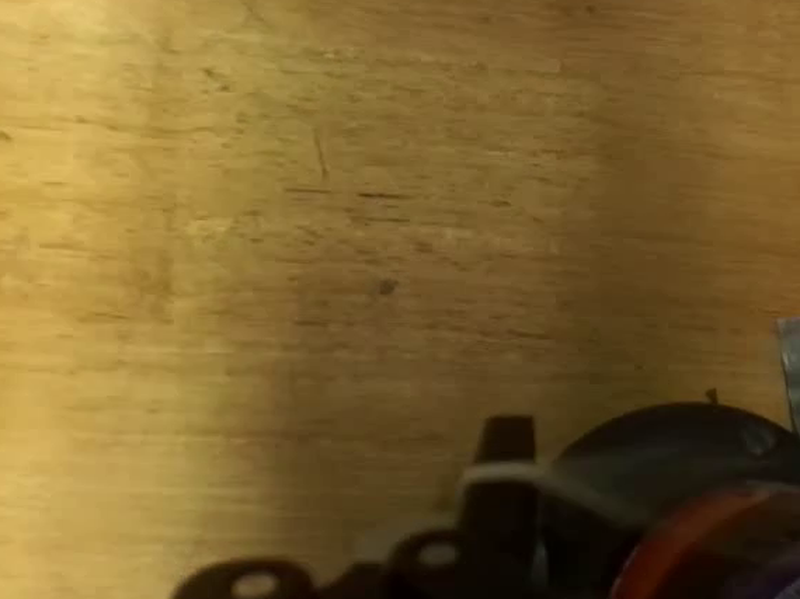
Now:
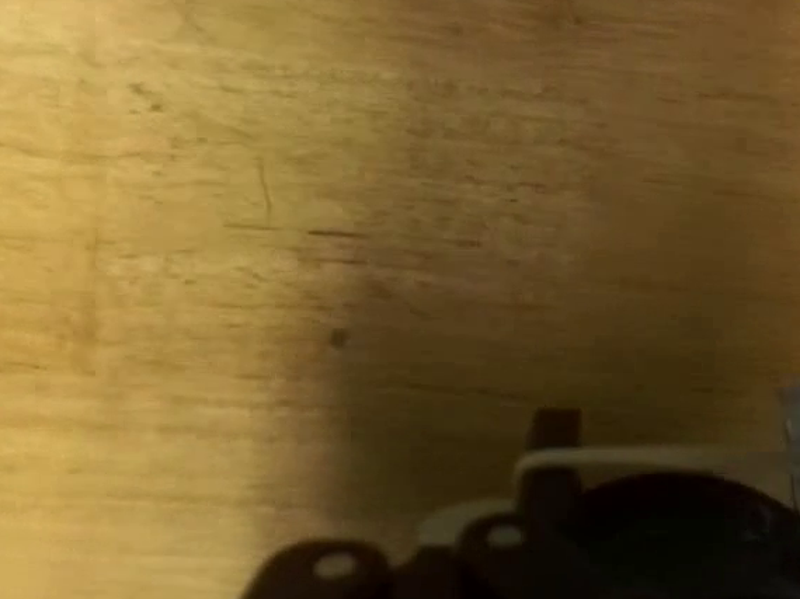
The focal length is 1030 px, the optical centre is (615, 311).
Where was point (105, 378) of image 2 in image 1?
[181, 326]
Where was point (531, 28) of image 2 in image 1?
[548, 17]
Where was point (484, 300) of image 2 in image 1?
[515, 253]
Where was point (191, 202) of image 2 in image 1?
[256, 170]
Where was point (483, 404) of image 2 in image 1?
[516, 345]
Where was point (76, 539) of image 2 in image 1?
[155, 472]
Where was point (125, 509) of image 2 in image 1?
[199, 444]
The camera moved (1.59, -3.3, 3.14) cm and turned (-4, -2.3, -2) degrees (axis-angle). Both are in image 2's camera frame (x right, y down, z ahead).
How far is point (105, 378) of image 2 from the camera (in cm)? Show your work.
Same point in image 1: (181, 326)
Lens distortion: small
Without the rotation = (181, 326) rotated by (4, 2.3, 2) degrees = (229, 240)
Shift in y = 240 − 378 = -138 px
Pixels from centre = 240 − 311 = -71 px
Depth = (focal length × move down − pixels from centre × move ahead) / shift = (1030 × (-3.3) − (-71) × 3.14) / (-138) = (-3399 − (-222.94)) / (-138) = -3176.06 / (-138) = 23.0 cm
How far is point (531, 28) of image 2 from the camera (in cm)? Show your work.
Same point in image 1: (548, 17)
Lens distortion: small
Without the rotation = (548, 17) rotated by (4, 2.3, 2) degrees = (600, -63)
Shift in y = -63 − 28 = -91 px
Pixels from centre = -63 − 311 = -374 px
Depth = (focal length × move down − pixels from centre × move ahead) / shift = (1030 × (-3.3) − (-374) × 3.14) / (-91) = (-3399 − (-1174.36)) / (-91) = -2224.64 / (-91) = 24.4 cm
